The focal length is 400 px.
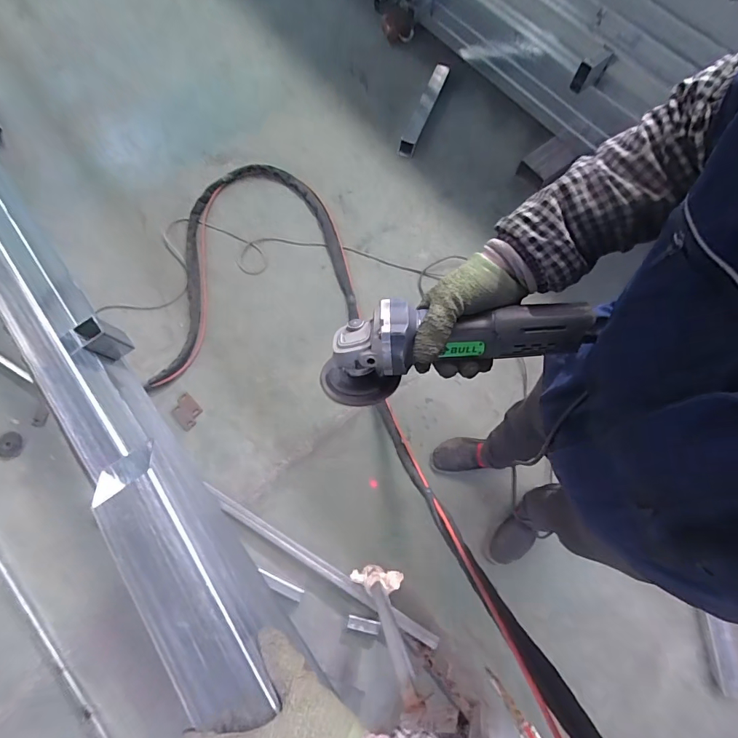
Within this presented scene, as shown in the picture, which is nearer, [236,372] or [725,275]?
[725,275]

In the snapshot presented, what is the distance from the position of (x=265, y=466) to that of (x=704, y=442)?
117.9 centimetres

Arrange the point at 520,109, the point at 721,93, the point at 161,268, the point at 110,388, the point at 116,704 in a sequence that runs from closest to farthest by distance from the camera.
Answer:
1. the point at 721,93
2. the point at 110,388
3. the point at 116,704
4. the point at 161,268
5. the point at 520,109

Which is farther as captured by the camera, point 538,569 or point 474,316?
point 538,569

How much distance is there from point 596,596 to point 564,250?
47.16 inches

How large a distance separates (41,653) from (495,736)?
1.240 m

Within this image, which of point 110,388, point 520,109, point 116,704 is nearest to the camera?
point 110,388

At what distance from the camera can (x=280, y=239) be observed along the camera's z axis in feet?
4.778

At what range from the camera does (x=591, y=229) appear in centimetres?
37.9

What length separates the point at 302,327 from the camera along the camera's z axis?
54.54 inches

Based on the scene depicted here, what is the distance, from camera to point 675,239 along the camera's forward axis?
241 mm

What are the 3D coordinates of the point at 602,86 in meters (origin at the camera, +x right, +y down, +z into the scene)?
(0.730, -0.887, 1.221)

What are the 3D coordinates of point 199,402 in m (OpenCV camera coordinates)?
(-0.557, 0.106, 1.339)

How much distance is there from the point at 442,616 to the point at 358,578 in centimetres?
26.0

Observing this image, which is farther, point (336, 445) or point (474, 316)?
point (336, 445)

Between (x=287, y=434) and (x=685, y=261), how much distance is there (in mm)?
1183

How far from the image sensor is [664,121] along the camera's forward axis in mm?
342

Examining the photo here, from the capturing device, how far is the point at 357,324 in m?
0.439

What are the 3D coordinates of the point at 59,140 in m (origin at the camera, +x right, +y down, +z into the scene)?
(-1.163, -0.859, 1.495)

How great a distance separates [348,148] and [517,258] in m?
1.446

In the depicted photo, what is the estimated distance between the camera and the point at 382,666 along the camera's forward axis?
1143 millimetres

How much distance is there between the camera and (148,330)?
137.8 cm

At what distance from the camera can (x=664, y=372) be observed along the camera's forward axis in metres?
0.274
